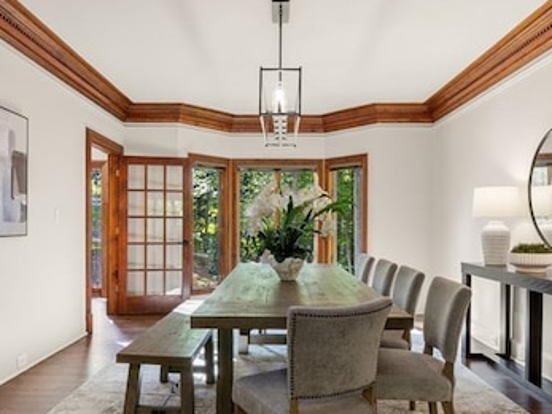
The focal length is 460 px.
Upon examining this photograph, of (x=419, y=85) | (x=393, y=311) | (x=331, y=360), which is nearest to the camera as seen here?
(x=331, y=360)

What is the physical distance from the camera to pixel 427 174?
594 centimetres

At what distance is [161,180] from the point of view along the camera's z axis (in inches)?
230

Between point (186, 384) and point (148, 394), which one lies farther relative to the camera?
point (148, 394)

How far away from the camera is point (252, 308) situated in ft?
7.02

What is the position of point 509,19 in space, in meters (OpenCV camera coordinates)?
(1.70, -1.35, 3.48)

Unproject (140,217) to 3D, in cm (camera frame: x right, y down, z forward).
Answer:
(-169, 14, 577)

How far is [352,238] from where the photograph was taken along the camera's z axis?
6.26 metres

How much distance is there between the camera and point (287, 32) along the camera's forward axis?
11.8 ft

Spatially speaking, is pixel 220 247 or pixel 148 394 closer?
pixel 148 394

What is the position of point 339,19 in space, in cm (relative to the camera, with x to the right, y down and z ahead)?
(45, -132, 340)

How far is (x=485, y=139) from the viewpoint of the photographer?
4547mm

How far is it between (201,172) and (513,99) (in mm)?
3804

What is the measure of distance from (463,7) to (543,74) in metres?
0.94

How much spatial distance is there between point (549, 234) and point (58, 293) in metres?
4.10

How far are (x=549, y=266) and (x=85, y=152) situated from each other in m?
4.33

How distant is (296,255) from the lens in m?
2.95

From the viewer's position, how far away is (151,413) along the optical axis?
2.57 metres

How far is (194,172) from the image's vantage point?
6234mm

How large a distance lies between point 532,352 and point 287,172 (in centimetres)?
390

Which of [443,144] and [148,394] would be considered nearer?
[148,394]

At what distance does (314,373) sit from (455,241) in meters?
3.98

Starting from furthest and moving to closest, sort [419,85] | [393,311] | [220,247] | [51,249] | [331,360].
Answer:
1. [220,247]
2. [419,85]
3. [51,249]
4. [393,311]
5. [331,360]
